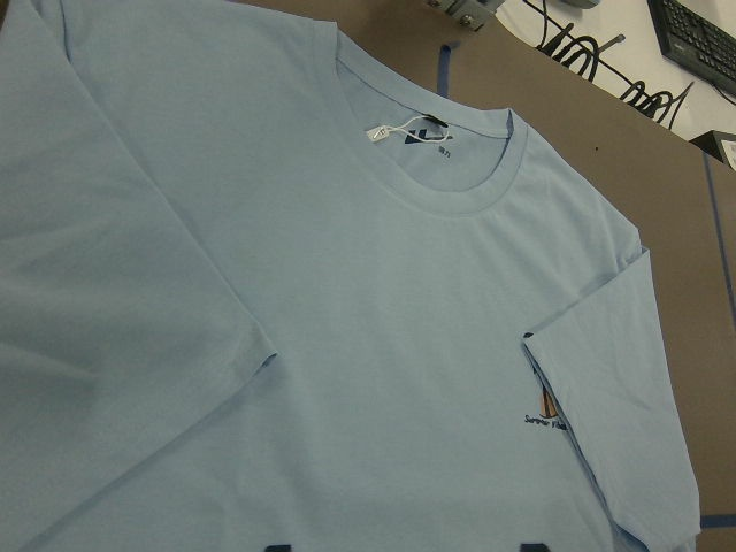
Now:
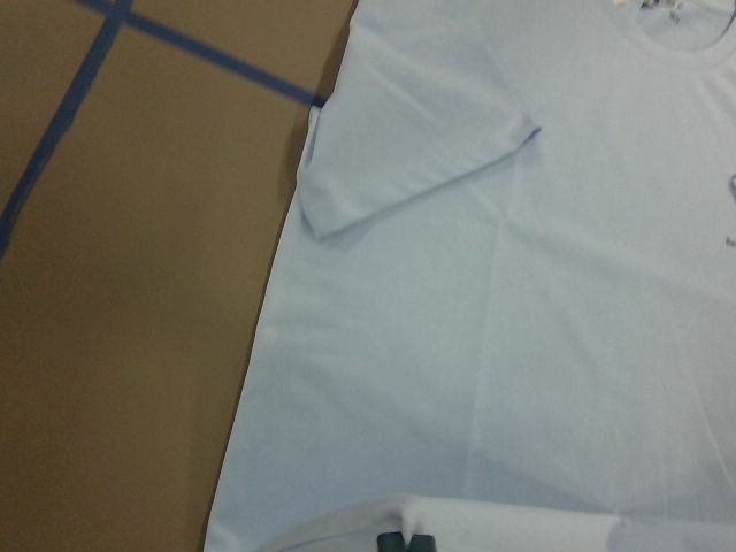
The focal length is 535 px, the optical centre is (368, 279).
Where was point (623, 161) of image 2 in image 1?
[399, 368]
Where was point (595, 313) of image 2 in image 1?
out of view
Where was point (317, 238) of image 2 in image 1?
out of view
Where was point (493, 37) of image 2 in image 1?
[196, 222]
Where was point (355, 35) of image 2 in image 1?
out of view
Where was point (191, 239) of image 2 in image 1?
out of view
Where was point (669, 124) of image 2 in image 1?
[450, 296]
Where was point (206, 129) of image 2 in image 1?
out of view
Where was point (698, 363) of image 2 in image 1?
out of view
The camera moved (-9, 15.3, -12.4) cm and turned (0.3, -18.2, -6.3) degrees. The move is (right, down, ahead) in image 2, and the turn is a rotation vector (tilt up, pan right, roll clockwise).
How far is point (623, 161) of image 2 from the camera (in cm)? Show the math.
Same point in image 1: (399, 368)
Lens distortion: small
Without the rotation = (399, 368) rotated by (-0.3, 18.2, 6.3) degrees = (567, 390)
Disparity in y = 390 − 161 = 229 px
Pixels from centre = 390 − 279 = 111 px
Depth = (focal length × move down − pixels from centre × move ahead) / disparity = (535 × 15.3 − 111 × (-12.4)) / 229 = (8185.5 − (-1376.4)) / 229 = 9561.9 / 229 = 41.8 cm
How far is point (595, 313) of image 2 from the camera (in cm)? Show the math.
Same point in image 1: out of view, so can't triangulate
Depth ≈ 37.8 cm
